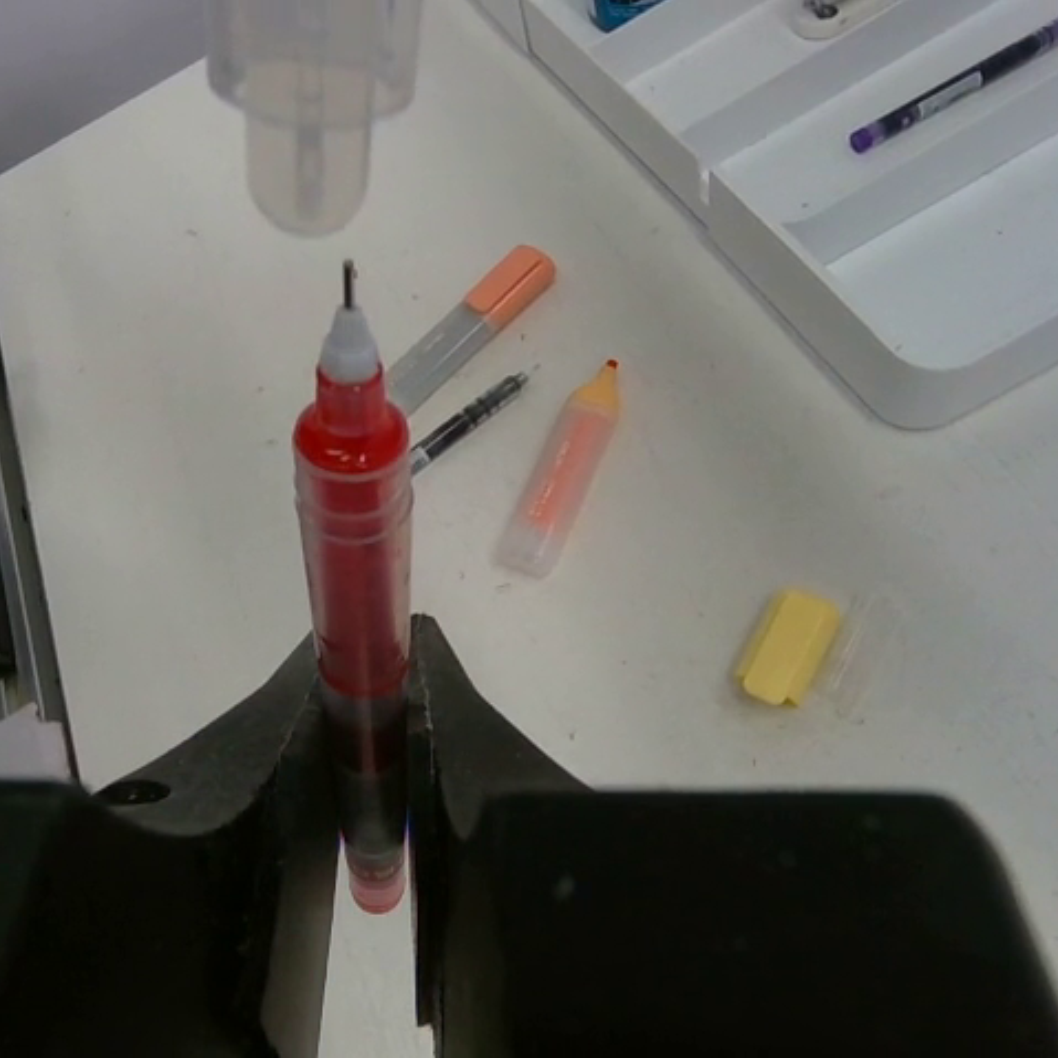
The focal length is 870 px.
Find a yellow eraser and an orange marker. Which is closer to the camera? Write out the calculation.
Yellow eraser: at (796, 632), depth ≈ 30.2 cm
Orange marker: at (531, 548), depth ≈ 34.9 cm
Comparison: 30.2 < 34.9
Answer: yellow eraser
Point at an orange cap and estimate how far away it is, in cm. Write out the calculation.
Position in the image: (526, 272)
Opposite edges: (482, 315), (543, 254)
Apparent size = sqrt((543 - 482)^2 + (315 - 254)^2) = 86 px
Physical size ≈ 4.1 cm
Distance from the camera = focal length * physical size / apparent size = 870 * 4.1 / 86 = 41.5 cm
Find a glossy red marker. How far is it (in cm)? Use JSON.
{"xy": [350, 438], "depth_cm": 6.6}
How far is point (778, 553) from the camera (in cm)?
33.0
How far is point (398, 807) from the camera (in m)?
0.112
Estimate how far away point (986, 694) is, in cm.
29.0
